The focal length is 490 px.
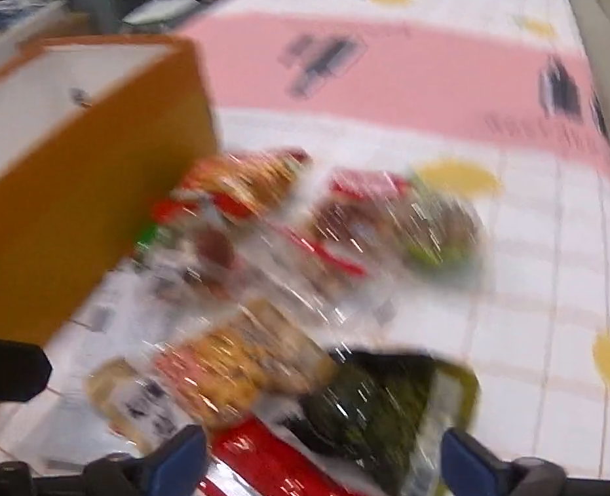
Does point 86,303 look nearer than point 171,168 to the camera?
Yes

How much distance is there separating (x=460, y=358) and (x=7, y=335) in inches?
10.68

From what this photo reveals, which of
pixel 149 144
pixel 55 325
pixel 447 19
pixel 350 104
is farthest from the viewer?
pixel 447 19

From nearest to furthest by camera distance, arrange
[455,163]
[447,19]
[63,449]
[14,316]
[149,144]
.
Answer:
[63,449] < [14,316] < [149,144] < [455,163] < [447,19]

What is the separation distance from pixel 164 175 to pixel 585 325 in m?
0.303

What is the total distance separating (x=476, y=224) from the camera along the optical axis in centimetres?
27.6

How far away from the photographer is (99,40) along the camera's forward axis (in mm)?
377

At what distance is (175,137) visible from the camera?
347 millimetres

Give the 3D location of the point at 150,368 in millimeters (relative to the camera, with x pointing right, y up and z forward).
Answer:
(-84, -63, 250)

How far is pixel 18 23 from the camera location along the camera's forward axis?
4.937ft

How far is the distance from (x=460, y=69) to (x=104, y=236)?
0.411 m

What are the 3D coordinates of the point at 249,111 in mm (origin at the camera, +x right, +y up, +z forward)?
(-54, 136, 473)

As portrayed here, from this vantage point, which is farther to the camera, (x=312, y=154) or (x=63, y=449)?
(x=312, y=154)

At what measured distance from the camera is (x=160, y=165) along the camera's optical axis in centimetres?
34.2

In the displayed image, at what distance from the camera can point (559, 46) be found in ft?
1.874

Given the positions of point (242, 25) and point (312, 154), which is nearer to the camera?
point (312, 154)

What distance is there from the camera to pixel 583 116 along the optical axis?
1.405 ft

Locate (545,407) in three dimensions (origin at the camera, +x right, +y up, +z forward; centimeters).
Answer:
(12.8, -8.1, 22.9)

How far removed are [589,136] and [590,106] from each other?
0.241ft

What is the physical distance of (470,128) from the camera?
1.382 ft

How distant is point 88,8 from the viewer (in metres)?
1.584

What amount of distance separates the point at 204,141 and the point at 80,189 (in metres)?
0.114

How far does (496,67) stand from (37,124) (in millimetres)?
501
